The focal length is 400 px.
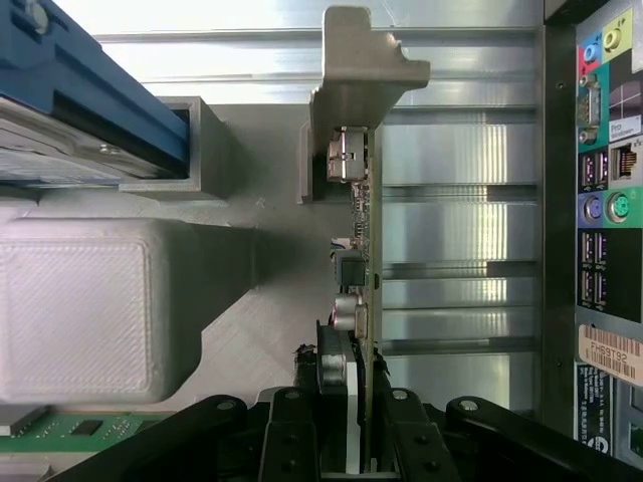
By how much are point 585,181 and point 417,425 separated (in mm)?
150

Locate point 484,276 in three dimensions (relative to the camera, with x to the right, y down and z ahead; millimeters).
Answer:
(85, 16, 205)

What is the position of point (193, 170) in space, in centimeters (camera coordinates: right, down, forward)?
(-5.1, -3.0, 15.7)

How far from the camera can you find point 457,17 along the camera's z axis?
0.653 feet

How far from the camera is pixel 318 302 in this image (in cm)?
19.9

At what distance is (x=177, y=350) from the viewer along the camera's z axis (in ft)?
0.202

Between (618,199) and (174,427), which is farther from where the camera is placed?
(618,199)

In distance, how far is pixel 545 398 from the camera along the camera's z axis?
0.193 metres

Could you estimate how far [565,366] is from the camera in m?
0.190

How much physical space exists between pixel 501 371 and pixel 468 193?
9.5 cm

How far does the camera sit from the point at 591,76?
0.171 metres

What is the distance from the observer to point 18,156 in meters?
0.118

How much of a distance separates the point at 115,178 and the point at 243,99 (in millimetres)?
77

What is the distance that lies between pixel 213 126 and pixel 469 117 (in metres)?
0.127

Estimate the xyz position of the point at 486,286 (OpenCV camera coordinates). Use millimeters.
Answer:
(86, 21, 205)

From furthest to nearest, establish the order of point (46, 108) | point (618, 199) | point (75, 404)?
point (618, 199)
point (46, 108)
point (75, 404)

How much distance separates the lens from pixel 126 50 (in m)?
0.201

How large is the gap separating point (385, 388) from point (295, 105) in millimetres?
140

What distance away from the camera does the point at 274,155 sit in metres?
0.196

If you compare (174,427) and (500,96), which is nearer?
(174,427)

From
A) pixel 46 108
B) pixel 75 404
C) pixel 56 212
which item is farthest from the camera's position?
pixel 56 212

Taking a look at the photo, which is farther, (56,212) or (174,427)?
(56,212)

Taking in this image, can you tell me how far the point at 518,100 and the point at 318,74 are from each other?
10.3 cm
